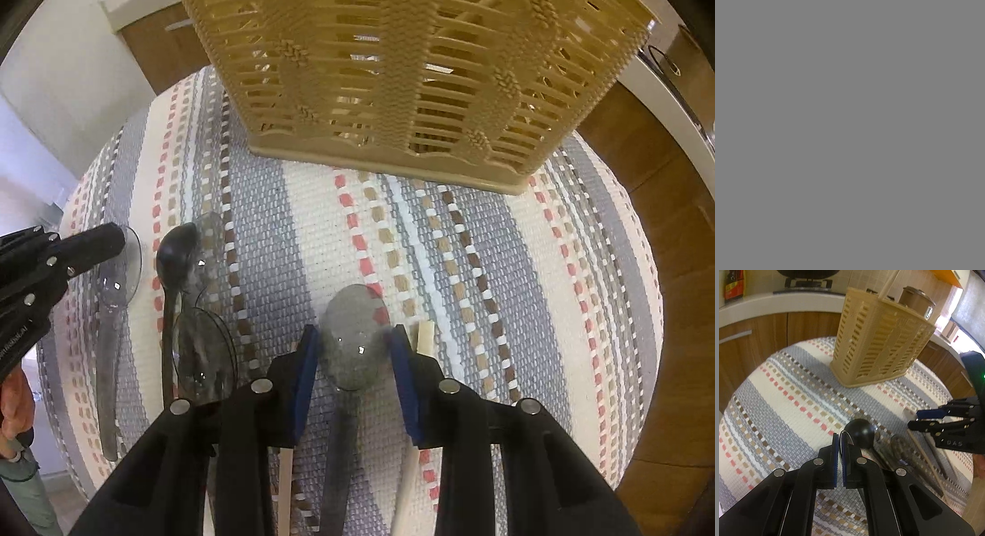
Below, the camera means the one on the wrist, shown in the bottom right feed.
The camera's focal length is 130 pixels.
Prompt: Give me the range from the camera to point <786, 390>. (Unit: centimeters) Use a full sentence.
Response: Point <786, 390> lies at roughly 17.0 cm from the camera.

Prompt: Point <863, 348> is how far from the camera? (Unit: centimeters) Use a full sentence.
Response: Relative to the camera, point <863, 348> sits at a depth of 14.7 cm.

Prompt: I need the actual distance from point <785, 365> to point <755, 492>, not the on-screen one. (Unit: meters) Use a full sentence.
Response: From point <785, 365> to point <755, 492> it is 0.204 m.

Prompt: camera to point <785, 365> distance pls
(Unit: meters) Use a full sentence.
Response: Relative to the camera, point <785, 365> sits at a depth of 0.193 m.

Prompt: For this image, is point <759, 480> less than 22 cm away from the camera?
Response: Yes

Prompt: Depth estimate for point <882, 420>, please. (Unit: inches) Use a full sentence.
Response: Along the camera's viewing axis, point <882, 420> is 7.5 in out.

